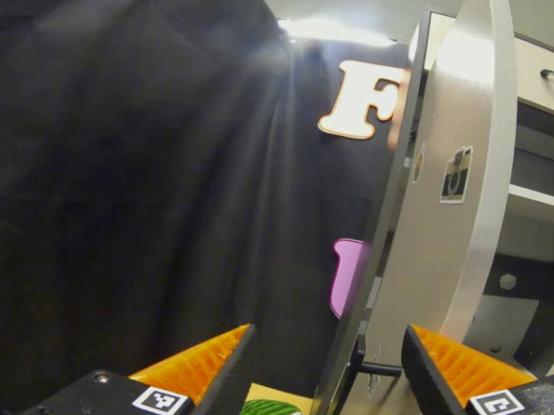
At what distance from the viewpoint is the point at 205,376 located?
0.09 metres

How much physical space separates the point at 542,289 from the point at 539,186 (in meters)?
0.30

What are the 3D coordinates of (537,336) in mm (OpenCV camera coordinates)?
(603, 374, 446)

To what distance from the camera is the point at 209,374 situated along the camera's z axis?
3.77 inches

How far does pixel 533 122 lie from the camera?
35.8 centimetres

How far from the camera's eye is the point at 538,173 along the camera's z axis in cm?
50.7

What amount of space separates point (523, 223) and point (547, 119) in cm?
30.8

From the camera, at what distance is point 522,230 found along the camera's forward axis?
0.51 m

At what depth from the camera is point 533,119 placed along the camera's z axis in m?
0.35

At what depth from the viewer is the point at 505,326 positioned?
525 millimetres

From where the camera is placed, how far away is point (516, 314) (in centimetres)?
51.4

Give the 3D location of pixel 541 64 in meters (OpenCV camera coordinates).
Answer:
(0.433, -0.283, 0.297)

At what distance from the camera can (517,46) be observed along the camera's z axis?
1.025 ft

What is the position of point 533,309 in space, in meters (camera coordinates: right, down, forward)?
(0.620, 0.307, 0.498)
